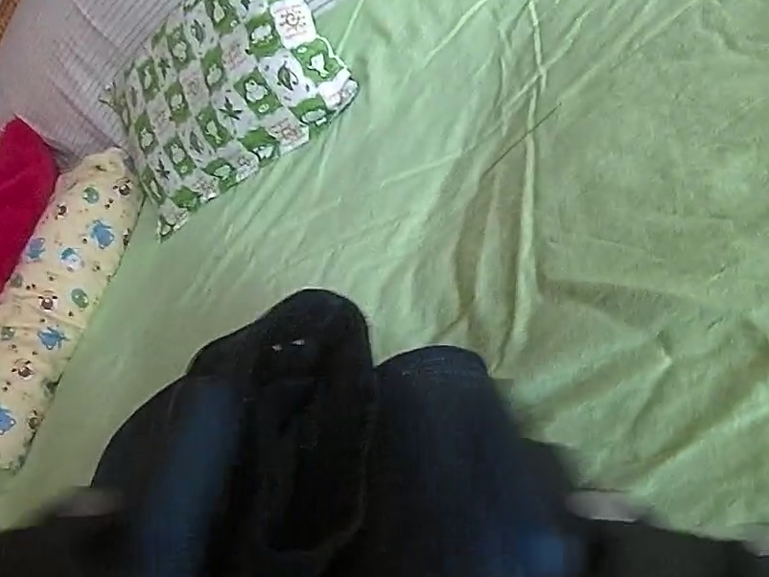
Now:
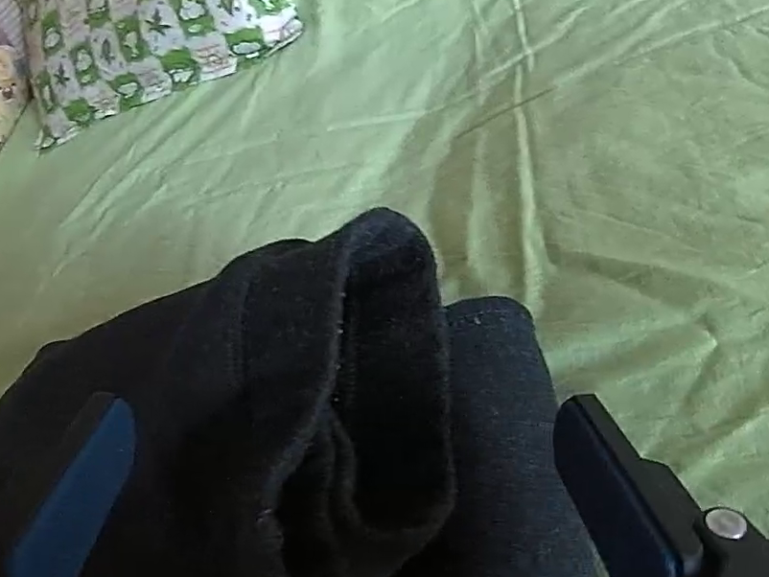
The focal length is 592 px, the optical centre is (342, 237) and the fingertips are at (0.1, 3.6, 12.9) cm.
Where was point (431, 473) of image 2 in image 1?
[344, 505]
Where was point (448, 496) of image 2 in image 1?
[353, 524]
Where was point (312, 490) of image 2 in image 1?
[242, 522]
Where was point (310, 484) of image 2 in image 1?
[241, 517]
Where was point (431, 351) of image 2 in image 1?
[362, 403]
